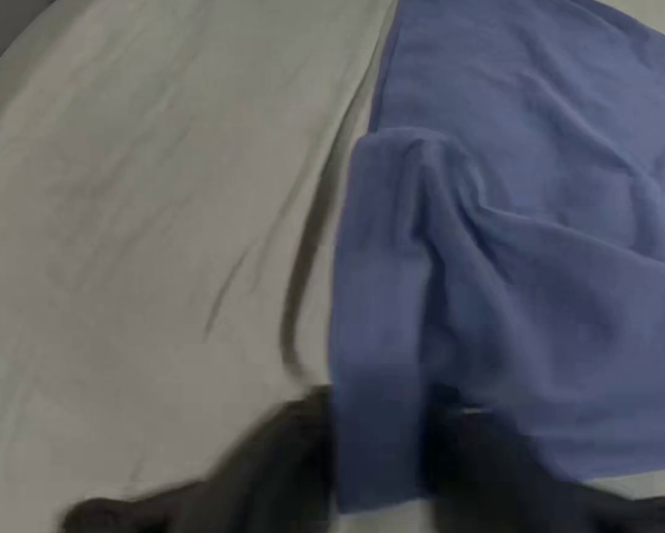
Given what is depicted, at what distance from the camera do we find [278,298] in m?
0.132

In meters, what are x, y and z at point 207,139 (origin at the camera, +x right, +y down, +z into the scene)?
(-0.065, -0.063, 0.164)

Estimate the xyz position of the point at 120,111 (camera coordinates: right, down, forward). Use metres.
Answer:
(-0.137, -0.094, 0.182)

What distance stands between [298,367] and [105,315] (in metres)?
0.091

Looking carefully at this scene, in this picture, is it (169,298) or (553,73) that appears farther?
(553,73)

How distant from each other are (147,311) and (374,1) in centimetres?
24.8

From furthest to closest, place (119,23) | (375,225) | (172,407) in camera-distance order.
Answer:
1. (119,23)
2. (375,225)
3. (172,407)

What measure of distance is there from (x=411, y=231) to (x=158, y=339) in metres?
0.117

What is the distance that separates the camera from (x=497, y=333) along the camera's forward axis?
135 millimetres

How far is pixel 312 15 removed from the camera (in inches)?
7.96

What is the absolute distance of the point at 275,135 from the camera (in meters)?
0.161

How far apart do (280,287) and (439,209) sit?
7.7 centimetres

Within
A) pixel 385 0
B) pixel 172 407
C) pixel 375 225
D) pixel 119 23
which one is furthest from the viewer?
pixel 119 23

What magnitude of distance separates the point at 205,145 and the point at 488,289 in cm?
15.1

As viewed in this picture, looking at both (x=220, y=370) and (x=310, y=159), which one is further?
(x=310, y=159)

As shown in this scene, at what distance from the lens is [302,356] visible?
123 millimetres

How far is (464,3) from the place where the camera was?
192 millimetres

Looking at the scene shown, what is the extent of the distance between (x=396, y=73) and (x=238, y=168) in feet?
0.324

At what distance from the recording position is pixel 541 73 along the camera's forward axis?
0.530ft

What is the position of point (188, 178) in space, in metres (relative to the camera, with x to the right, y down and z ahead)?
(-0.070, -0.041, 0.156)

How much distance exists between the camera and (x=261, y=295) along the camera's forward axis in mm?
133

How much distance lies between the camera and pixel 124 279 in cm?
14.1
